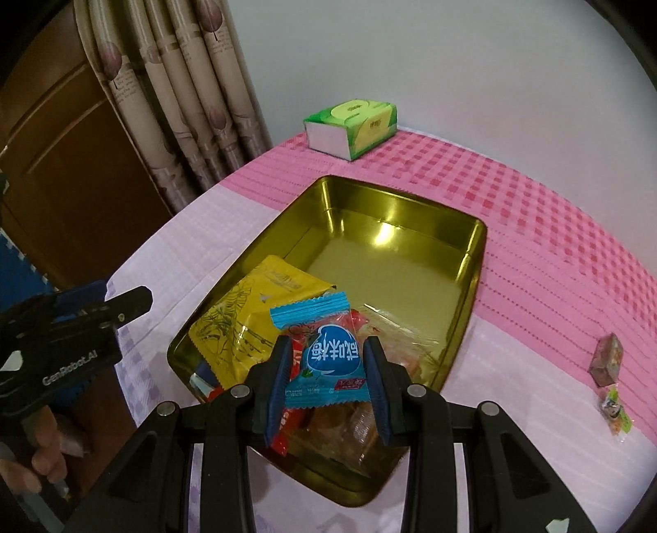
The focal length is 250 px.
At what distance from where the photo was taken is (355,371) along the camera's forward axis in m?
0.10

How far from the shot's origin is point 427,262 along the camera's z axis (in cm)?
22.6

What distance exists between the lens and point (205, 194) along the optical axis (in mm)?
367

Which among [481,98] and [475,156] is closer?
[481,98]

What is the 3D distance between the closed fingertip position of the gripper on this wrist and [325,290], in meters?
0.04

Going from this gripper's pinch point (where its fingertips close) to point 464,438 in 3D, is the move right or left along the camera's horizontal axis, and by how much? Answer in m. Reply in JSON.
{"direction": "right", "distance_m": 0.044}

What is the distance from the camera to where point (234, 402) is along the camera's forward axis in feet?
0.23

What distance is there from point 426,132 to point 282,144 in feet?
0.89

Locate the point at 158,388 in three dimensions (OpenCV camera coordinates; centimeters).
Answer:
(-16.5, 10.8, 18.9)

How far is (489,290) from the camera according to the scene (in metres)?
0.20

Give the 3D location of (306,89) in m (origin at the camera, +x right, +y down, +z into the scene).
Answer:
(-0.052, -0.467, 0.496)

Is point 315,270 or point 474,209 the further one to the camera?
point 474,209

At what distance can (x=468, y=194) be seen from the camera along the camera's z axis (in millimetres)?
276

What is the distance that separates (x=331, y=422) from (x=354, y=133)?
13.70 inches

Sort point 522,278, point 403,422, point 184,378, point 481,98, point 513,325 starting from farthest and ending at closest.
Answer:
point 481,98, point 522,278, point 513,325, point 184,378, point 403,422

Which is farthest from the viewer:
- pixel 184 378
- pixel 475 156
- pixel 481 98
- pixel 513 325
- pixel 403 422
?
pixel 475 156

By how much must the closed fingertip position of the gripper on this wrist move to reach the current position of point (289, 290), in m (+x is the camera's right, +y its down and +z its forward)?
(-0.025, -0.029, 0.027)

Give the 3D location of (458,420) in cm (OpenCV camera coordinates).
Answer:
(4.2, 4.6, 6.3)

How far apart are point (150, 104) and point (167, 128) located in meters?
0.10

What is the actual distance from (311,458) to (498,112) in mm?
483

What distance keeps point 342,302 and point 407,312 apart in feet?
0.33

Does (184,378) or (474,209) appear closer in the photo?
(184,378)

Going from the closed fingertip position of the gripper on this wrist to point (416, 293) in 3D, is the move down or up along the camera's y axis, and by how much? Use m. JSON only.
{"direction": "up", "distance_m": 0.023}

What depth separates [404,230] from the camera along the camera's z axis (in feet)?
0.82

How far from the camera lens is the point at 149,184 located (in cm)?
59.4

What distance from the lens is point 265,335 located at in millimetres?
143

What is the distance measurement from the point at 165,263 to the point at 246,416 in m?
0.30
